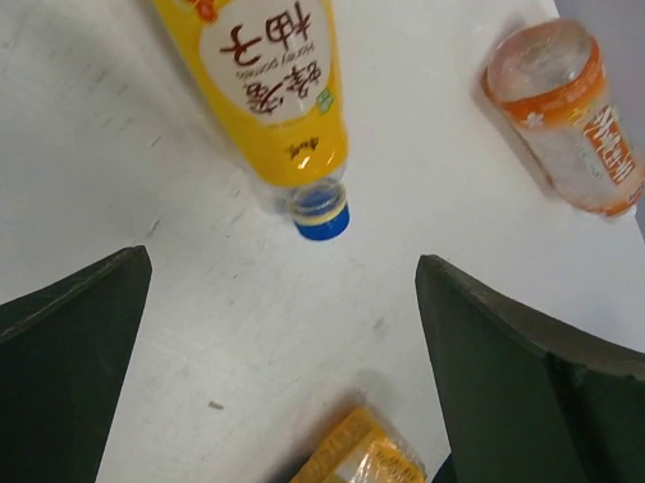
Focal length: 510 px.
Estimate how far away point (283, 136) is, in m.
0.203
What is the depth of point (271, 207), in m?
0.273
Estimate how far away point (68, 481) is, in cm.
10.2
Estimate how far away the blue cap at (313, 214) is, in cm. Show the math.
Real span ≈ 2.8 cm
Opposite edges: (295, 222), (346, 202)
Span in pixels = √((346 − 295)² + (222 − 202)²) = 55 px
Distance from the camera = focal length × real span / span in pixels = 510 × 2.8 / 55 = 26.0 cm
